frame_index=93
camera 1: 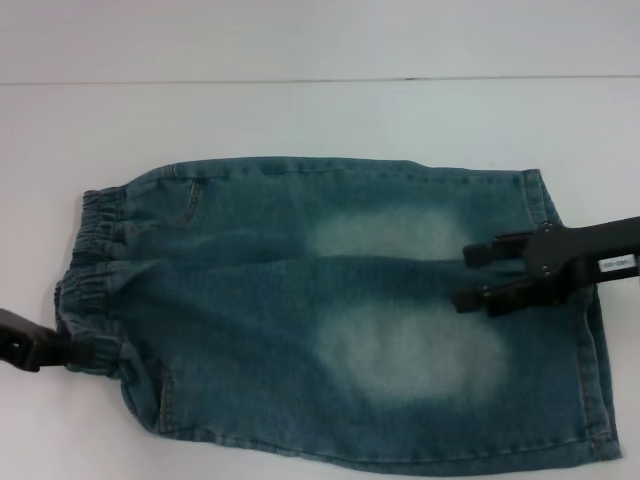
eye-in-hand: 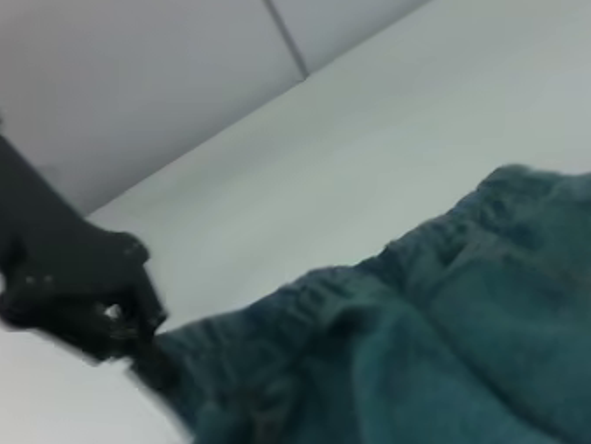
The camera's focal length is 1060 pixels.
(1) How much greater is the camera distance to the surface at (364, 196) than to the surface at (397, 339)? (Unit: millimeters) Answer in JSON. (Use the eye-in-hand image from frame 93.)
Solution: {"answer_mm": 182}
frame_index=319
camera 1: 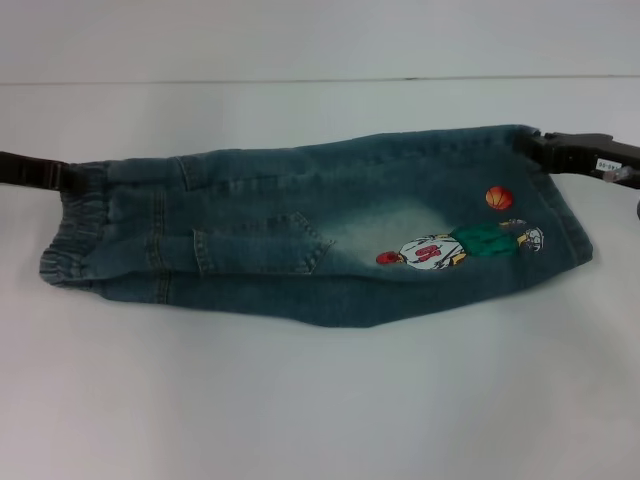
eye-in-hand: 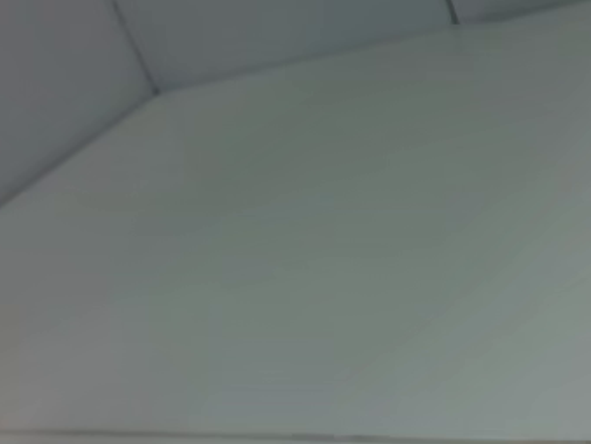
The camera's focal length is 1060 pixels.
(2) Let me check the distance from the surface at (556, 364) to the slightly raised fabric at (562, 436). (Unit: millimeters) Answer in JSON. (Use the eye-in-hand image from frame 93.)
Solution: {"answer_mm": 37}
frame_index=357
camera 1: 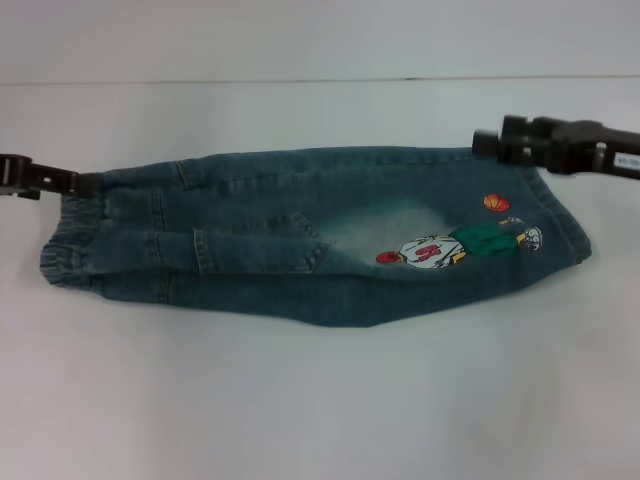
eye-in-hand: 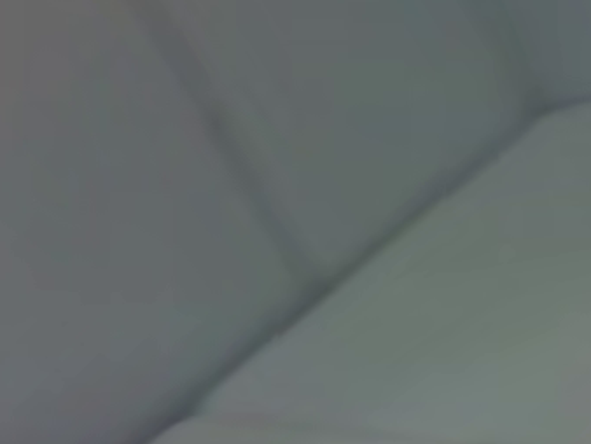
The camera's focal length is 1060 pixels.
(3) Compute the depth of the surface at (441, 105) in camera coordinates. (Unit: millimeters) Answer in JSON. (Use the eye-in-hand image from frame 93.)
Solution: {"answer_mm": 690}
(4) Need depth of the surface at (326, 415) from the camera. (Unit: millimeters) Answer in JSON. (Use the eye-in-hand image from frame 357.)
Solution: {"answer_mm": 769}
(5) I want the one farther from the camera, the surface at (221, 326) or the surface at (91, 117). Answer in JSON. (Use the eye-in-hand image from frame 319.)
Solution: {"answer": "surface at (91, 117)"}
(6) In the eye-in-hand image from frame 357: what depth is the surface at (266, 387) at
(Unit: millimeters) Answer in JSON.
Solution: {"answer_mm": 878}
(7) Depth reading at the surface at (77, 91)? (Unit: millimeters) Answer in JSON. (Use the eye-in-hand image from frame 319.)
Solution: {"answer_mm": 1055}
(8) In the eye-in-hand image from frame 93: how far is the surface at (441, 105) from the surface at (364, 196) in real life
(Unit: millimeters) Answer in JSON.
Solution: {"answer_mm": 96}
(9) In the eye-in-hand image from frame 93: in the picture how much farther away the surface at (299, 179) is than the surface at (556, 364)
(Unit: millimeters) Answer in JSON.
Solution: {"answer_mm": 294}
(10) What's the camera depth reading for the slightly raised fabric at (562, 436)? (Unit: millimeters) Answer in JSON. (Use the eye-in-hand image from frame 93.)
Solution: {"answer_mm": 381}
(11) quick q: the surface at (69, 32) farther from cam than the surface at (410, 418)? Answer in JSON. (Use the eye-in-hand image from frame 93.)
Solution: {"answer": true}
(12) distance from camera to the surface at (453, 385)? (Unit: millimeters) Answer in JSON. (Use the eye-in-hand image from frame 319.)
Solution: {"answer_mm": 449}
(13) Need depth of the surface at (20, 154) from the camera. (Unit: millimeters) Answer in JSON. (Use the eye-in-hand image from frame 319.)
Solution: {"answer_mm": 1002}
